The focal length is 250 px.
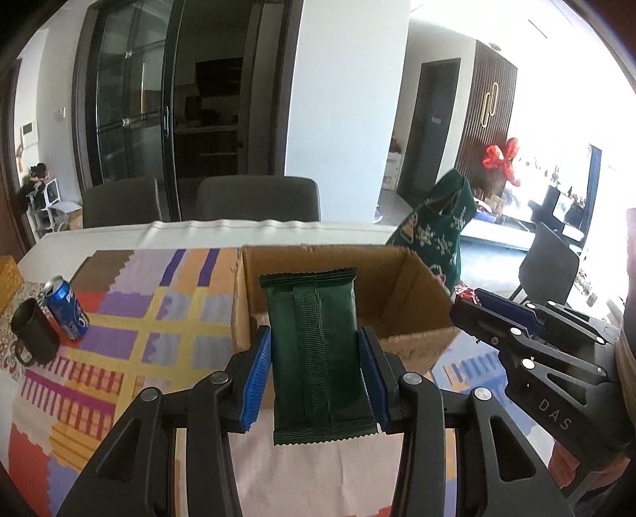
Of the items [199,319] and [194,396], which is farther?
[199,319]

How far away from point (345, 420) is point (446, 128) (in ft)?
10.704

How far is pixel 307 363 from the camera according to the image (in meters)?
0.109

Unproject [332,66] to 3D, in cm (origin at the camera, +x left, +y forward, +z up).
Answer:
(-8.9, 94.3, 106.4)

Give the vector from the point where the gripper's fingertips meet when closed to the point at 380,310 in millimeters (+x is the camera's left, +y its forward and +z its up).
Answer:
(-111, 267, -33)

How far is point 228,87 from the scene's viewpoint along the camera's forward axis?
8.155 feet

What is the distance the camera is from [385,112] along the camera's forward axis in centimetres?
113.1

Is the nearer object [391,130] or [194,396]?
[194,396]

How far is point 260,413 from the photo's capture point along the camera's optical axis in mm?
263

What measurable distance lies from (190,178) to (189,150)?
408 millimetres

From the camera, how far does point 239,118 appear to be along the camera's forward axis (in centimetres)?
129.4

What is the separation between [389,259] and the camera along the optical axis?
0.329 m

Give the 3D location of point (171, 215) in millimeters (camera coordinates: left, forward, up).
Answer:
(982, 1438, 377)

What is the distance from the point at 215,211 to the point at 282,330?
0.636 meters

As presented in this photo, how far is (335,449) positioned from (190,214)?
7.933 ft

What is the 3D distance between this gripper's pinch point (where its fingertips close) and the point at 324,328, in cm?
1.8

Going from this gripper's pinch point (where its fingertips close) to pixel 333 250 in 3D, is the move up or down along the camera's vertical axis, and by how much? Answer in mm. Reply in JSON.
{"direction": "up", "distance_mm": 60}

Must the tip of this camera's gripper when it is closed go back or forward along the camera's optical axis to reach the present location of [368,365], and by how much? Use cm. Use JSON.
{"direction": "back", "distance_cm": 3.9}

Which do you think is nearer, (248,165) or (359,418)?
(359,418)

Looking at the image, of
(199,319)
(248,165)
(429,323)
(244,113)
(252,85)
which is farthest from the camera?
(248,165)

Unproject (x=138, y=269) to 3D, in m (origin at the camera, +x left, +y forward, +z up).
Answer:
(0.398, 0.446, 0.003)

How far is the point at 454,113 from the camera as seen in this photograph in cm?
186.9

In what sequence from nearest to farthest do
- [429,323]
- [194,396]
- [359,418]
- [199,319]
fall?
[194,396], [359,418], [429,323], [199,319]

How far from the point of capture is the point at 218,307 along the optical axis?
0.397m

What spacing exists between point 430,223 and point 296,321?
0.358 metres

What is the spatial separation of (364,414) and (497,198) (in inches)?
113.99

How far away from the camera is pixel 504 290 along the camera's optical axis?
5.804 ft
